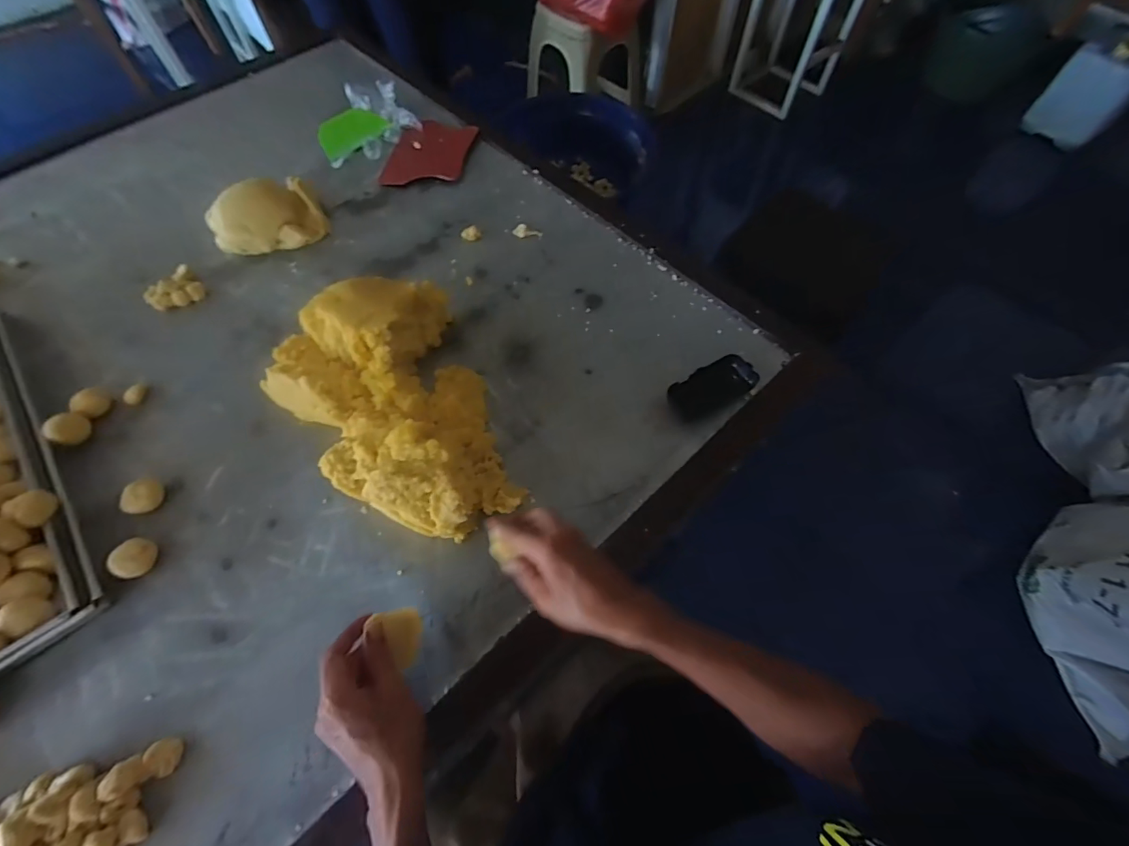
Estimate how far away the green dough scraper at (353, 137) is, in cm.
83.5
